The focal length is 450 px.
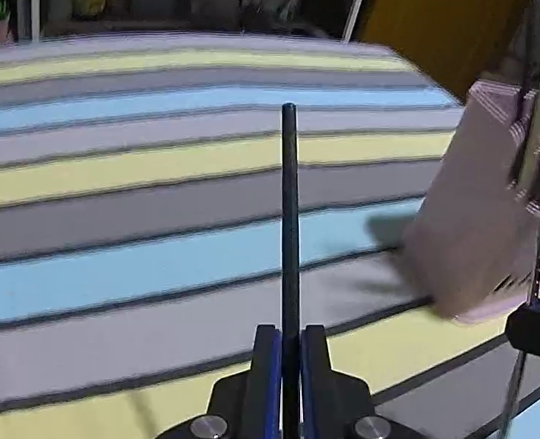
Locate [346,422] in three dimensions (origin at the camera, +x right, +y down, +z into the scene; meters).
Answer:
(0.015, 0.040, 0.083)

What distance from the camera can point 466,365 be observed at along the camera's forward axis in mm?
274

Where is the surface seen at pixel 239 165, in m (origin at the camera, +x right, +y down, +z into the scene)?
(-0.026, -0.046, 0.385)

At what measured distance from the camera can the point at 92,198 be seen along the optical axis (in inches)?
12.70

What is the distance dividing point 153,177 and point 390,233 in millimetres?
196

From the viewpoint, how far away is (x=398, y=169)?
0.433 m

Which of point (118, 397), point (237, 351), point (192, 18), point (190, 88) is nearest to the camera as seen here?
point (118, 397)

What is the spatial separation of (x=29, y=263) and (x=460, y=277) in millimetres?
294

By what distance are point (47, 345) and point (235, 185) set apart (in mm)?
195

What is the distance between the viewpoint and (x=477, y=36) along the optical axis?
71.88 inches

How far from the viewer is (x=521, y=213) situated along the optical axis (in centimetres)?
24.0

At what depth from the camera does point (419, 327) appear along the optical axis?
11.54 inches

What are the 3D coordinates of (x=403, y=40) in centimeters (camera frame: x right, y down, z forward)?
(53.2, -72.5, 166.9)

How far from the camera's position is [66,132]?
376 mm

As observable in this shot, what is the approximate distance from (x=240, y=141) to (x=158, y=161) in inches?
3.24

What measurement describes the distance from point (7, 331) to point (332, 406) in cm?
22.2

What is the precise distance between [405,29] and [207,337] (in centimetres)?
170.3

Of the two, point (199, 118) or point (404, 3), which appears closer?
point (199, 118)

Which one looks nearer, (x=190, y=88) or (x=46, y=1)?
(x=190, y=88)

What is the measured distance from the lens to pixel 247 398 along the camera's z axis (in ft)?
0.296

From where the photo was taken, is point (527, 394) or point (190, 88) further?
point (190, 88)

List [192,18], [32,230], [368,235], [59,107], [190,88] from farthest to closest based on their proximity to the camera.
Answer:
1. [192,18]
2. [190,88]
3. [59,107]
4. [368,235]
5. [32,230]

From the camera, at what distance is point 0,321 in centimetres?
23.3
